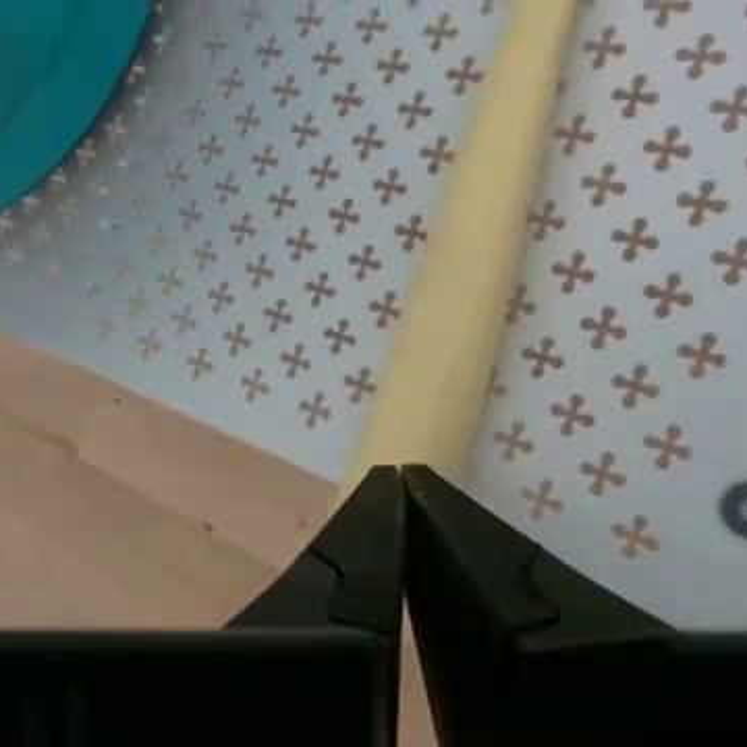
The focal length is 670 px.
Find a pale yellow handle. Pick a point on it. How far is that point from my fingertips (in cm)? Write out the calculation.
Where the fingertips would meet: pixel (396, 491), depth ≈ 10.9 cm
Pale yellow handle: pixel (445, 345), depth ≈ 11.7 cm
Forward = object depth − fingertip depth = 11.7 − 10.9 = 0.8 cm
Right of the fingertips ≈ 0.9 cm
Down from the fingertips ≈ -2.4 cm
Total distance = √(forward² + right² + down²) = √(0.8² + 0.9² + (-2.4)²) = 2.7 cm
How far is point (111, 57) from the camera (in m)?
0.149
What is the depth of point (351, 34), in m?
0.142
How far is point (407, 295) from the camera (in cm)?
13.4
